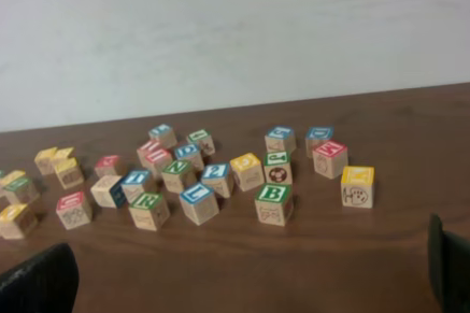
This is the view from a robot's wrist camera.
the cube near (273, 197) fingertip range ... 26.1 cm
lateral gap from the fingertips to the block near (357, 175) ... 11.3 cm right
fingertip approach distance the block near (357, 175) ... 24.0 cm
